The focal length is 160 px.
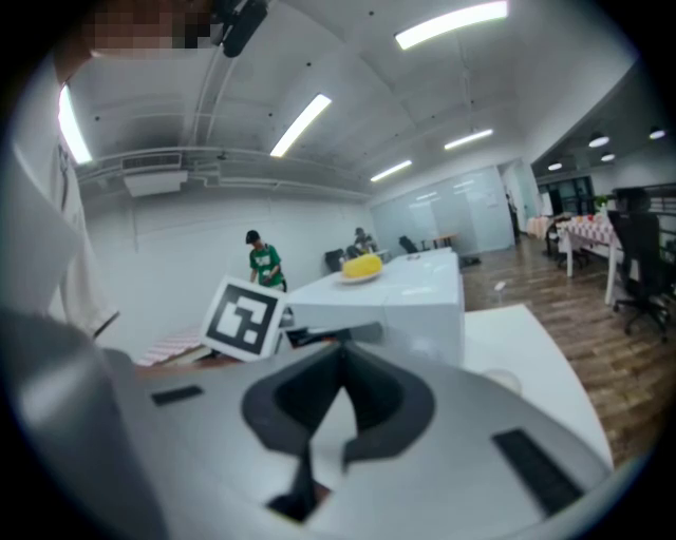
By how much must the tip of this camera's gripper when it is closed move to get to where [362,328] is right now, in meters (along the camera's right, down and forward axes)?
(0.031, 0.022, 0.070)

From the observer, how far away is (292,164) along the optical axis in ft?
11.00

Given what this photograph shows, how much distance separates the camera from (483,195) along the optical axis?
126.35 inches

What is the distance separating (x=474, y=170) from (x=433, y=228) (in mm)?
2056

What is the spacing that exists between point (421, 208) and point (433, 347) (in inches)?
205.10

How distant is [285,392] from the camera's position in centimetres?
5.2

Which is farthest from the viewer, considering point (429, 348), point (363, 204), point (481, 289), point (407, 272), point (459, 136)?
point (363, 204)

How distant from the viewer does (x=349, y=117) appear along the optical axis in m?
2.61

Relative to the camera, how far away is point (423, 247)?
443.7 centimetres

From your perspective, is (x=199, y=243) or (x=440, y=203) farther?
(x=440, y=203)

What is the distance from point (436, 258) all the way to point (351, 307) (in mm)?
299

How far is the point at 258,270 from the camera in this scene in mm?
2284

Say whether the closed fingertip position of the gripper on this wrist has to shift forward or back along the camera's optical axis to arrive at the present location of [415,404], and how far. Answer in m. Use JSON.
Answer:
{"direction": "back", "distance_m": 0.064}

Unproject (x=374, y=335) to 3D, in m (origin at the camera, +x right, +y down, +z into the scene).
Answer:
(0.043, 0.096, 0.199)

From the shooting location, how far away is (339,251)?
138.36 inches

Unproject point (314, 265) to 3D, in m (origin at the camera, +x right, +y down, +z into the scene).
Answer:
(-0.681, 0.028, 3.881)

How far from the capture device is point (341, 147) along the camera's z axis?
144.03 inches

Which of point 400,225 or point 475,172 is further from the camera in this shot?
point 400,225

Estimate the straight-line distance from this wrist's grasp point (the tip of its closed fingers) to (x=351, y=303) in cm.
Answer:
15.1

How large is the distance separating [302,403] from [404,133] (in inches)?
205.77

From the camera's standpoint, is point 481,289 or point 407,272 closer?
point 407,272

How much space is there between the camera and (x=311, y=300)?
1.122 feet

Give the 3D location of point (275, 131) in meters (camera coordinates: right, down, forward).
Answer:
(-1.285, -2.564, 2.402)

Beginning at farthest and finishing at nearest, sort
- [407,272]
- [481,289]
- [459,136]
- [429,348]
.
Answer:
[459,136]
[481,289]
[407,272]
[429,348]

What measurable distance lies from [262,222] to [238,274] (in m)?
1.20

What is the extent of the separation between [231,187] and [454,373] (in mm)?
3803

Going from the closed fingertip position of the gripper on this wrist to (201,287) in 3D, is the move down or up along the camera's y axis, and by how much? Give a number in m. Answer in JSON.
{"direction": "down", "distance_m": 0.335}
